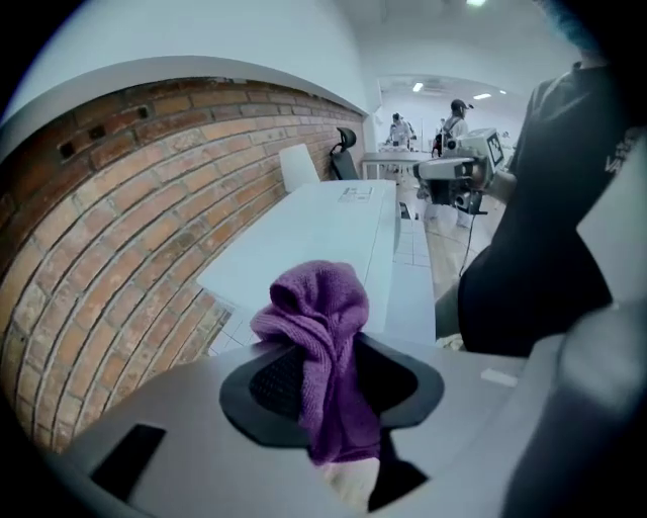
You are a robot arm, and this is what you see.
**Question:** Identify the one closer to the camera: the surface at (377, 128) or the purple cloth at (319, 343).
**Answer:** The purple cloth at (319, 343), I think.

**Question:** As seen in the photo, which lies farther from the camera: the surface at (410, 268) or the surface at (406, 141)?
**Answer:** The surface at (406, 141) is further.

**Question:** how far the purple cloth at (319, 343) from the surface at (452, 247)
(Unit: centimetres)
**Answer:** Best guess: 200.5 cm.

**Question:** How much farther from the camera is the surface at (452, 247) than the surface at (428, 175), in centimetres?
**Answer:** I'd say 126.8 cm.

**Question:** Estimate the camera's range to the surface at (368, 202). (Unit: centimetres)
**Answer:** It's 29.9 cm away.

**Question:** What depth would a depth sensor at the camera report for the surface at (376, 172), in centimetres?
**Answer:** Depth: 267.3 cm.

